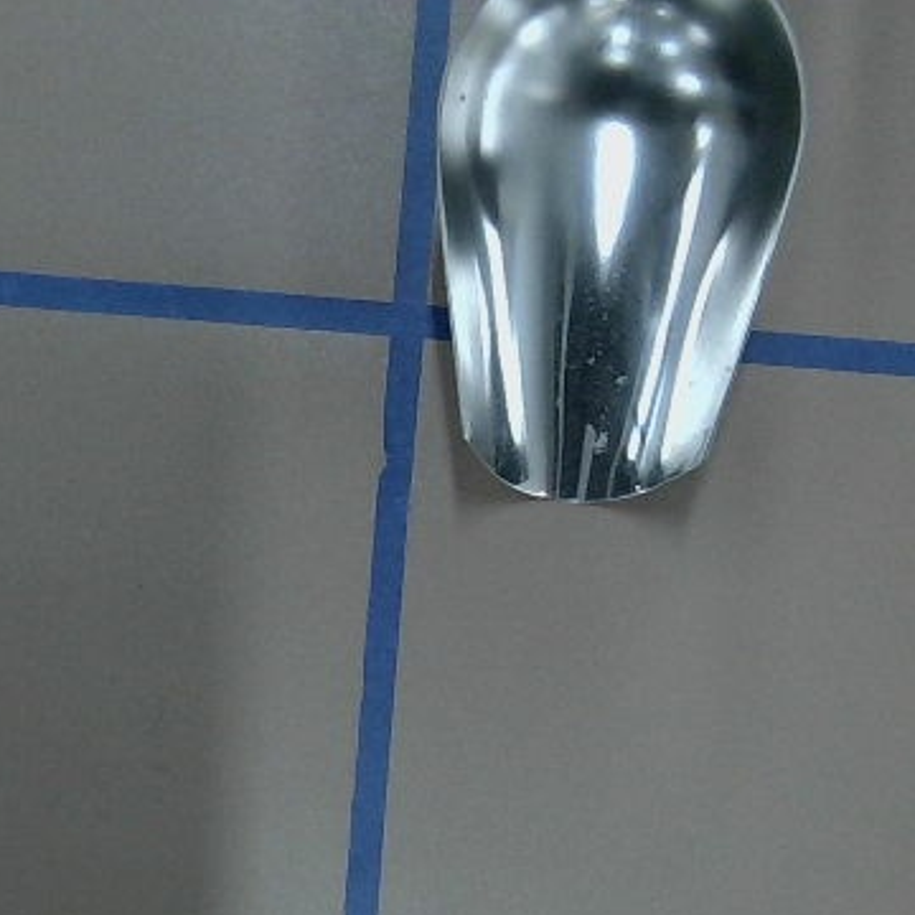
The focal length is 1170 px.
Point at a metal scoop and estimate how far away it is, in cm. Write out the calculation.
Location: (618, 128)
Edges: (446, 247), (773, 247)
Apparent size = 773 − 446 = 327 px
Physical size ≈ 8.9 cm
Depth = focal length × physical size / apparent size = 1170 × 8.9 / 327 = 31.8 cm
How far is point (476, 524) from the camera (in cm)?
34.8
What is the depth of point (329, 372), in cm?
34.7
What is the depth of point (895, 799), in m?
0.35
